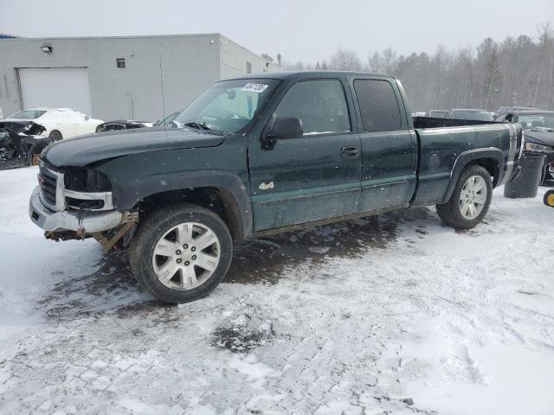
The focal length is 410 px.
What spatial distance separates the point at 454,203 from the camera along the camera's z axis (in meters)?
5.17

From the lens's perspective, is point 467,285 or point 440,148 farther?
point 440,148

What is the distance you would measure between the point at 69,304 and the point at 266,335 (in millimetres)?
1672

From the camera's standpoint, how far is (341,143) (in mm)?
3918

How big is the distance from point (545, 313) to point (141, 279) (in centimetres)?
317

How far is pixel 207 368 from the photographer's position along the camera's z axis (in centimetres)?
256

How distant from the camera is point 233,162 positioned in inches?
132

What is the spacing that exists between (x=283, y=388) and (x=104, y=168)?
1.92 metres

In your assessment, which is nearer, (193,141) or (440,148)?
(193,141)

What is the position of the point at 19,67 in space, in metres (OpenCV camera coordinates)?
(-16.02, -8.75, 25.39)

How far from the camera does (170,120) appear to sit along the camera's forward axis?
440 cm

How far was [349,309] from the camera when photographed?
3297mm

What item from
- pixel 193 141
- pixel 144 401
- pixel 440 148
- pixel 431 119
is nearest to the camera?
pixel 144 401

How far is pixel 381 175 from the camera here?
4.27 m

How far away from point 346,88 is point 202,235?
2073 millimetres

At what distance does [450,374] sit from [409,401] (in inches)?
15.2

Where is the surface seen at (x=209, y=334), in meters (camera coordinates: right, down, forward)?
(-0.49, 0.92, 2.95)

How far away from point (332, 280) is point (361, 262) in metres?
0.59

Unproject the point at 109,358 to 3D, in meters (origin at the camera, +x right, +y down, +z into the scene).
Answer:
(-1.08, 0.98, 2.63)

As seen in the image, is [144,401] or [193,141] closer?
[144,401]

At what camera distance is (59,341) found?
9.24ft

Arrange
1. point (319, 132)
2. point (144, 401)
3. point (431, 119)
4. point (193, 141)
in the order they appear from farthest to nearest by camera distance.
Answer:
1. point (431, 119)
2. point (319, 132)
3. point (193, 141)
4. point (144, 401)

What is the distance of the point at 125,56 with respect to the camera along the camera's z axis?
2475cm
